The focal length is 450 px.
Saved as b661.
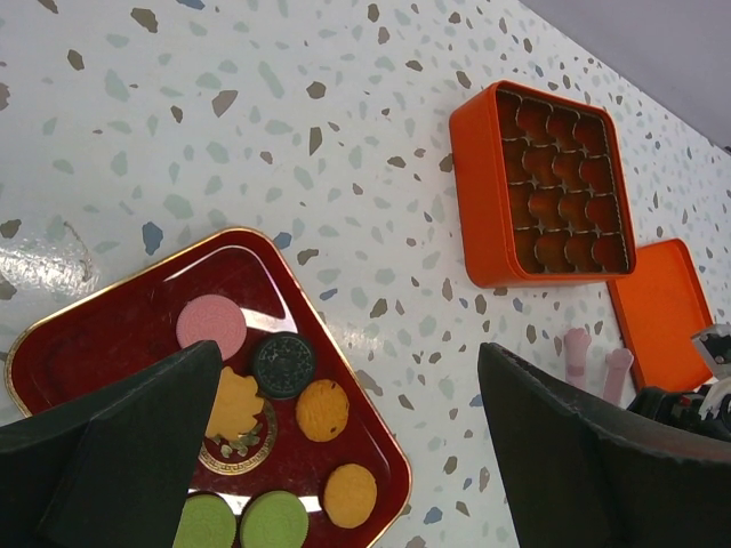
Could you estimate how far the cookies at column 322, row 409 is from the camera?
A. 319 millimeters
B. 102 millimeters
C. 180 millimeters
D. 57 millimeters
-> A
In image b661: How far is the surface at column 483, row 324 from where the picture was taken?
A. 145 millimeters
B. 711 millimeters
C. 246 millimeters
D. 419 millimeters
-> D
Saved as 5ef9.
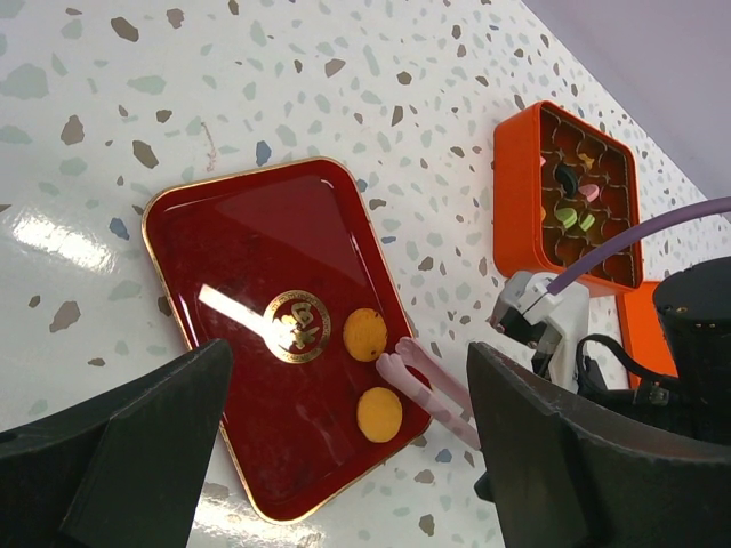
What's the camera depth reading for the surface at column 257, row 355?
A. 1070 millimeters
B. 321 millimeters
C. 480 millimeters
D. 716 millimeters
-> B
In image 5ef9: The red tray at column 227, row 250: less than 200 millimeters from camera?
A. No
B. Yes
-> A
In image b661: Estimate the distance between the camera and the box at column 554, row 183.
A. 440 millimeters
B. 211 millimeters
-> A
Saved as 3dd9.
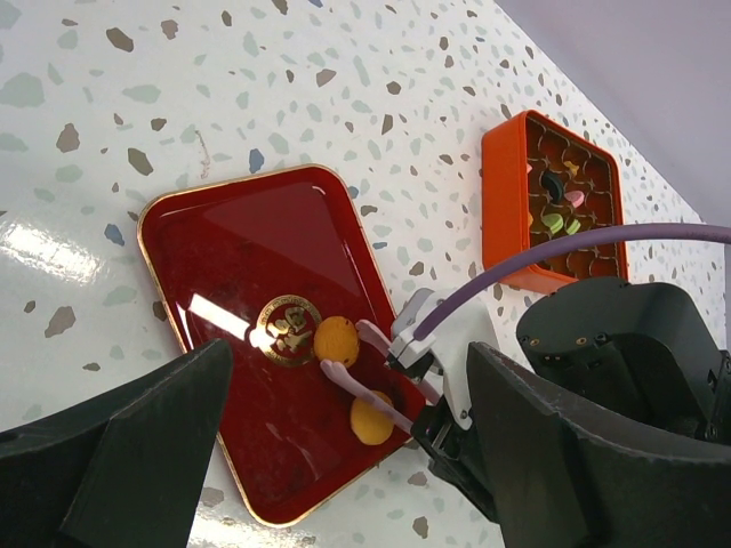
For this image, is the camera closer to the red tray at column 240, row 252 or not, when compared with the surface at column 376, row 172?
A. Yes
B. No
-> A
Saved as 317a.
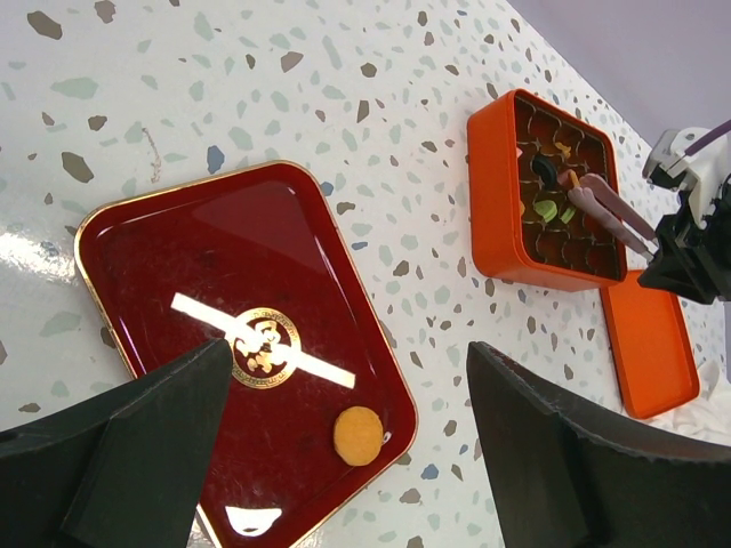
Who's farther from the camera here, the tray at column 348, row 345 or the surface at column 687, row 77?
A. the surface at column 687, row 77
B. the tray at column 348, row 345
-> A
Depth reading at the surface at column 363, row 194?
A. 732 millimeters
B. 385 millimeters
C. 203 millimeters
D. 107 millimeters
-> B
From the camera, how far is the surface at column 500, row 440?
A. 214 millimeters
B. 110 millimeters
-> B
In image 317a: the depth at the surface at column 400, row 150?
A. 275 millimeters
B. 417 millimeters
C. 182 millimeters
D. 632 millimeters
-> B
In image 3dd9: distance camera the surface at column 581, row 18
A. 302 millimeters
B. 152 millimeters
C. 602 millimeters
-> C
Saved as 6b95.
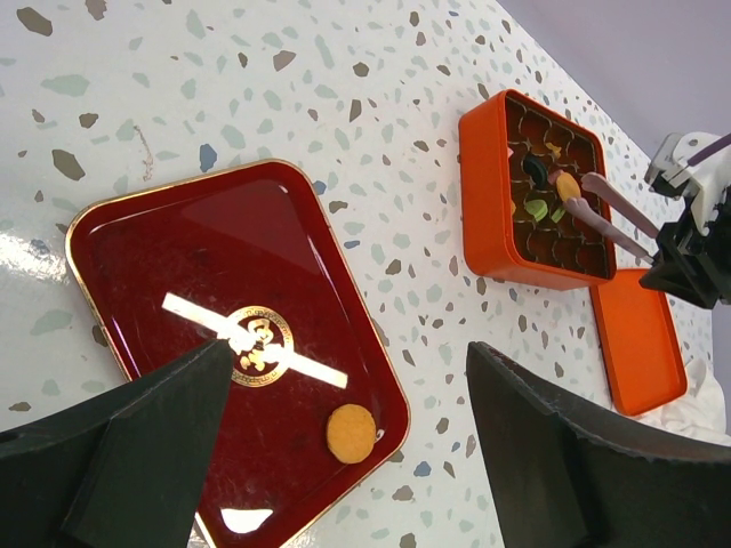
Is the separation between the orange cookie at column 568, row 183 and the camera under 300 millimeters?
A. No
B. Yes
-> A
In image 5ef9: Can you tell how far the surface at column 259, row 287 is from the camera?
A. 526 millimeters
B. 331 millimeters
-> B
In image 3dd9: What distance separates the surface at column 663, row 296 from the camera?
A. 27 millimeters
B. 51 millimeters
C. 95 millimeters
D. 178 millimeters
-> D
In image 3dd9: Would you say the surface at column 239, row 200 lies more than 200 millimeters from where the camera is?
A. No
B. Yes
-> B
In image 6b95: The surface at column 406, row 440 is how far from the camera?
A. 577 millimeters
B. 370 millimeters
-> B
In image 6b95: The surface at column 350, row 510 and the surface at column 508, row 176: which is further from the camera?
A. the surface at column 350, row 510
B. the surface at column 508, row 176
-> B
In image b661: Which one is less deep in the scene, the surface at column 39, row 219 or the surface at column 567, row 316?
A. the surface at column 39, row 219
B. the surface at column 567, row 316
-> A
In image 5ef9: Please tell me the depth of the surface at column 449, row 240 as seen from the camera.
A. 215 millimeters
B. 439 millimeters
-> B
